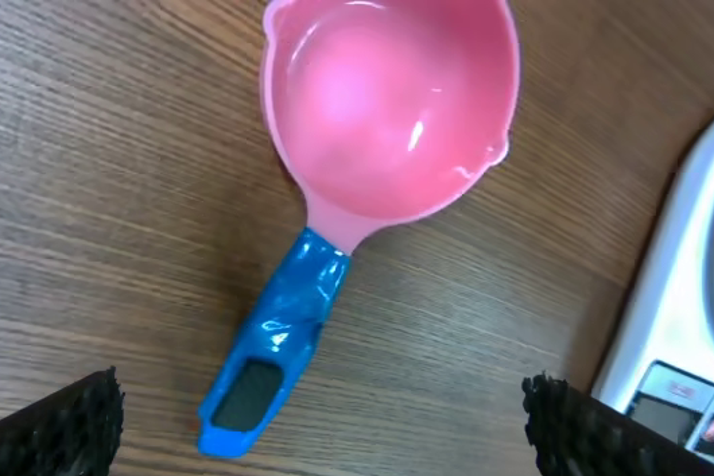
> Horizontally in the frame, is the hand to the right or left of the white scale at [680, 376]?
left
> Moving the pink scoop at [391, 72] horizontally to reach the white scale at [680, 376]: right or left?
right
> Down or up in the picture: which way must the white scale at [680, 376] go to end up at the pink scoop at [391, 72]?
up
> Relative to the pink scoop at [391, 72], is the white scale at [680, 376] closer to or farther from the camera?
farther
